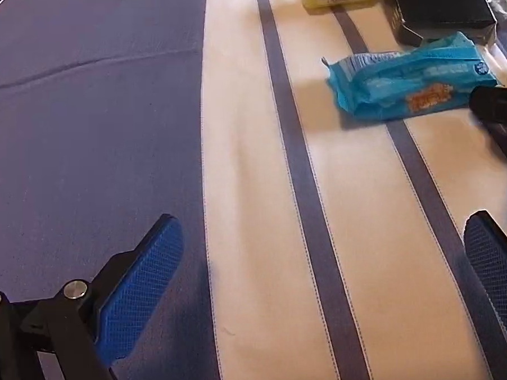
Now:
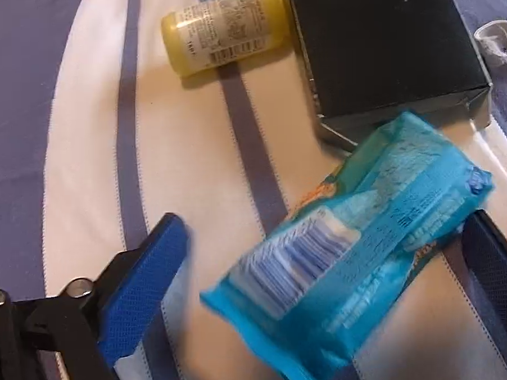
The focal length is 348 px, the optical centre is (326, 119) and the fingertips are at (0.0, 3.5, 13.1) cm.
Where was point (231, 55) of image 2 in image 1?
out of view
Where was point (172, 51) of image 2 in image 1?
out of view
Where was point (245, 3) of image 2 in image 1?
out of view
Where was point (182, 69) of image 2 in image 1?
[311, 3]
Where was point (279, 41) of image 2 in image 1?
out of view
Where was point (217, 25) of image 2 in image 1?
out of view
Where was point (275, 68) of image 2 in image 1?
[367, 10]
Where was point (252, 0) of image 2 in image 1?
out of view
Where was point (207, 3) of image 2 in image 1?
out of view
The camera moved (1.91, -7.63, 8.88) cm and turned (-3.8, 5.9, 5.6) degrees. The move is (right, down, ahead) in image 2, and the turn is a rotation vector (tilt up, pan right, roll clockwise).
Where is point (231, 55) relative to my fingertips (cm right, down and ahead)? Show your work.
Match in image 1: out of view, so can't triangulate
Depth by eye ≈ 14.7 cm
Right of the camera ≈ -4.2 cm
Down from the camera ≈ -2.8 cm
From the fingertips = (right, down, depth) - fingertips = (-4.2, -2.8, 14.7) - (0.0, 3.5, 13.1) = (-4.2, -6.3, 1.6) cm
Between the fingers? no
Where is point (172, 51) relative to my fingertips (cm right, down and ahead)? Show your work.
Match in image 1: out of view, so can't triangulate
Depth by eye ≈ 13.6 cm
Right of the camera ≈ -6.6 cm
Down from the camera ≈ -2.9 cm
From the fingertips = (right, down, depth) - fingertips = (-6.6, -2.9, 13.6) - (0.0, 3.5, 13.1) = (-6.6, -6.4, 0.5) cm
Between the fingers? no
